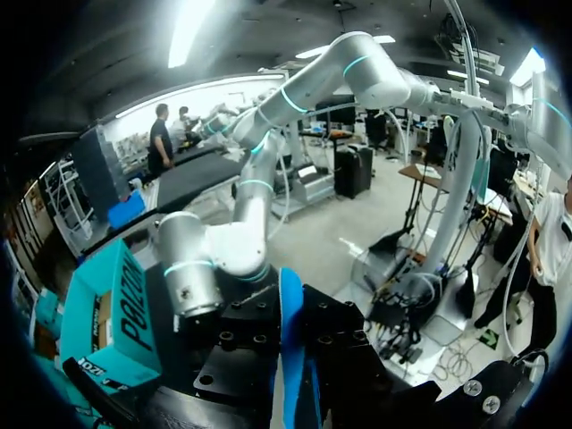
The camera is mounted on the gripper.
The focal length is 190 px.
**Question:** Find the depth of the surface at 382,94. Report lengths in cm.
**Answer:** About 28.0 cm.

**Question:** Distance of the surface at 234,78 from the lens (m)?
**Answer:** About 4.418 m.

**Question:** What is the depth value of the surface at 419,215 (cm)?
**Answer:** About 180.2 cm.

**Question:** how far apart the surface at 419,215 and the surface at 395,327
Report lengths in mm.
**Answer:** About 1470 mm.

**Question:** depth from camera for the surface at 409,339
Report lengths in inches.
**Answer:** About 28.7 in.

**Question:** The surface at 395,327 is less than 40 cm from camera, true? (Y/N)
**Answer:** N.

